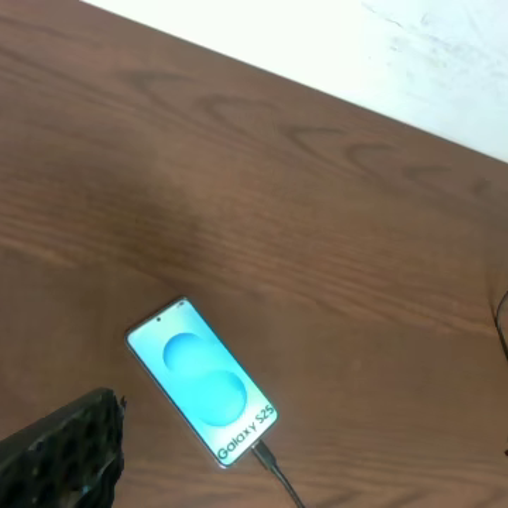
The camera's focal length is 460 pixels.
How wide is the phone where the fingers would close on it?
64mm
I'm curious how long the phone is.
143mm
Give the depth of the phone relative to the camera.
407mm
